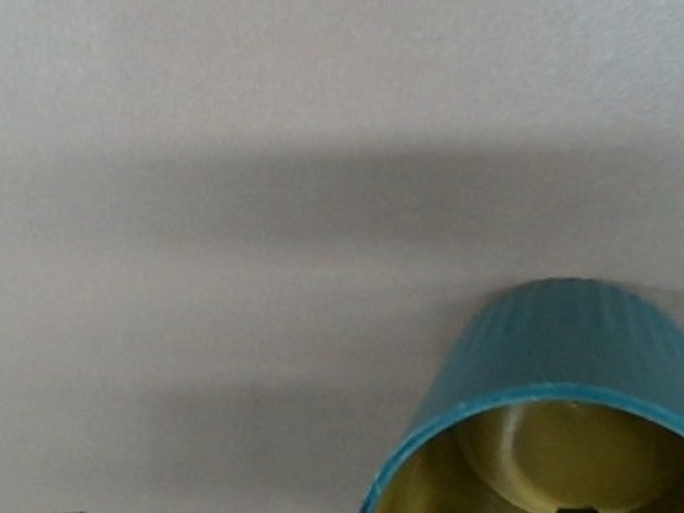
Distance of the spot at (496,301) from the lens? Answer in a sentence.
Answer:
The distance between the lens and the spot at (496,301) is 23.4 cm.
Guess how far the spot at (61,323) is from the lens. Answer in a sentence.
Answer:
The spot at (61,323) is at a depth of 28.5 cm.
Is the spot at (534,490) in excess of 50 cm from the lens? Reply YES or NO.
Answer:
NO
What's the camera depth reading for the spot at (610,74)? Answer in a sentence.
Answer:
The estimated depth of the spot at (610,74) from the camera is 21.7 cm.
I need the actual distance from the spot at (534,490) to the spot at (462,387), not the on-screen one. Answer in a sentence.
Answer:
A string stretched from the spot at (534,490) to the spot at (462,387) would measure 10.0 cm.
